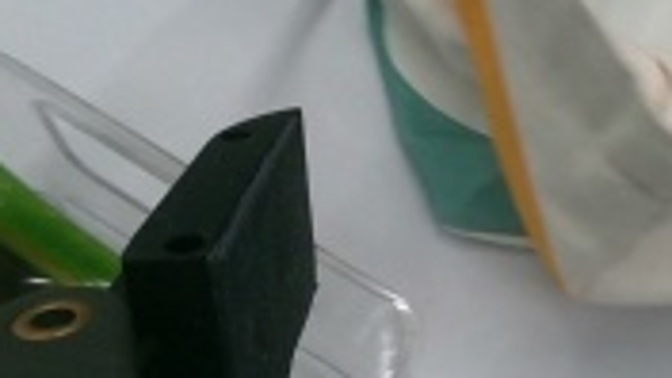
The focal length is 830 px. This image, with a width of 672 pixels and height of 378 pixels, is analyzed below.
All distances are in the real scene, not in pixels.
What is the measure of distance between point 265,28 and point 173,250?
0.816 ft

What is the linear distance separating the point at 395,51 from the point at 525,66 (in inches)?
4.35

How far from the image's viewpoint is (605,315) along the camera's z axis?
0.24 metres

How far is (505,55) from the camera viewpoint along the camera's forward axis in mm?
200

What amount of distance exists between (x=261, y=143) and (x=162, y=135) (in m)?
0.20

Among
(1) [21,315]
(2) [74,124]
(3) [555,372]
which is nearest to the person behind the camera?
(1) [21,315]

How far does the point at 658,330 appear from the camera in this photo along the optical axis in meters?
0.24

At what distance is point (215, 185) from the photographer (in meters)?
0.09

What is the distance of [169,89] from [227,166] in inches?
8.61

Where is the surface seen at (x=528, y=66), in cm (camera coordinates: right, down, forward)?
(4.5, -2.9, 19.0)

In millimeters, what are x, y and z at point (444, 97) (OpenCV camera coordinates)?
(38, -32, 285)

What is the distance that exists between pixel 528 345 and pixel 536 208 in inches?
2.02

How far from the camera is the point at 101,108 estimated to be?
1.004 feet

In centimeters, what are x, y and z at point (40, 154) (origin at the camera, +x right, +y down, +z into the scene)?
(-9.8, -1.1, 29.7)

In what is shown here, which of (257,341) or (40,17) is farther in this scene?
(40,17)

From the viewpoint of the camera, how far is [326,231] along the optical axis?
270 mm

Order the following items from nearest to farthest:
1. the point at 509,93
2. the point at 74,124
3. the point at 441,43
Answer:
the point at 509,93 → the point at 441,43 → the point at 74,124

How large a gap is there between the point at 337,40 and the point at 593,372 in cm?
15.5

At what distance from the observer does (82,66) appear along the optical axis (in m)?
0.32

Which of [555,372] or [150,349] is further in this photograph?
[555,372]

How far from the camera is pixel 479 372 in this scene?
0.24 m

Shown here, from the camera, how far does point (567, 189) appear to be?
0.19 meters

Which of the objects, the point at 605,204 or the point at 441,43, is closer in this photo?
the point at 605,204
